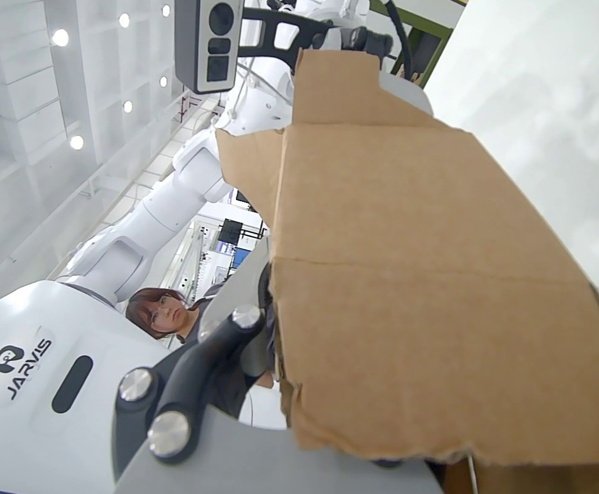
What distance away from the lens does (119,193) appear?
5753 mm

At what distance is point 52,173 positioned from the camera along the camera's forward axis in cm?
427.5

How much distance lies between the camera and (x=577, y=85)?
249 mm

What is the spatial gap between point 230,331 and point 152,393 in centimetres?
2.4

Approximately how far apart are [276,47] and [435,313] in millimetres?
247

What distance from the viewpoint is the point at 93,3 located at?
3864 millimetres

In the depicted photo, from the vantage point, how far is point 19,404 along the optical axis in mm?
295

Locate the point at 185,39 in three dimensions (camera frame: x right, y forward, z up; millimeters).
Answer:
(-71, 165, 129)

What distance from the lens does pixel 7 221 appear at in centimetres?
378.1

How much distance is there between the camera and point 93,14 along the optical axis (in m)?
3.95

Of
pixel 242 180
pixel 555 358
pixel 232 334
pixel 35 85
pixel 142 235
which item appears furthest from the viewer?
pixel 35 85

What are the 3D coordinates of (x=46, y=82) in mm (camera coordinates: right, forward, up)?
(-3648, 3688, 2364)

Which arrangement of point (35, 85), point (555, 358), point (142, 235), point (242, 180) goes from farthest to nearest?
point (35, 85) > point (142, 235) > point (242, 180) > point (555, 358)

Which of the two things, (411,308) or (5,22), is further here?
(5,22)

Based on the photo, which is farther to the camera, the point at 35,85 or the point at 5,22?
the point at 35,85

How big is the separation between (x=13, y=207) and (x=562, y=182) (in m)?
5.65

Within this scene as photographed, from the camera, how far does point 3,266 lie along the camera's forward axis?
12.371 ft

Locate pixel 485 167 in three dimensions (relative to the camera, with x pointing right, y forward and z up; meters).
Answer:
(0.064, 0.098, 0.028)

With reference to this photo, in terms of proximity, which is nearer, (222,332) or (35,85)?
(222,332)

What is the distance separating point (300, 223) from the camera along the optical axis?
7.5cm

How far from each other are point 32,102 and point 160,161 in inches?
110.33

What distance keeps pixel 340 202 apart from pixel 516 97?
1.232 ft

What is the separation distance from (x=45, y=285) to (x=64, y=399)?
19.1cm
